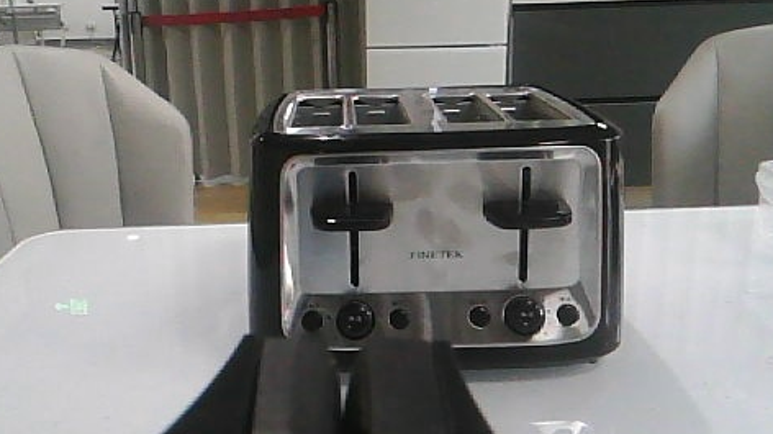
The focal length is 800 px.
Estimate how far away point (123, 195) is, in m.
1.637
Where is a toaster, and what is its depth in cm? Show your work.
Pixel: (434, 213)
Opposite edges: (251, 226), (619, 226)
Apparent size = 619 - 251 = 368 px
Actual size ≈ 24.7 cm
Depth = focal length * actual size / apparent size = 800 * 24.7 / 368 = 53.7 cm
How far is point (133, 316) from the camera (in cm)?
69.1
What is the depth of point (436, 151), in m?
0.521
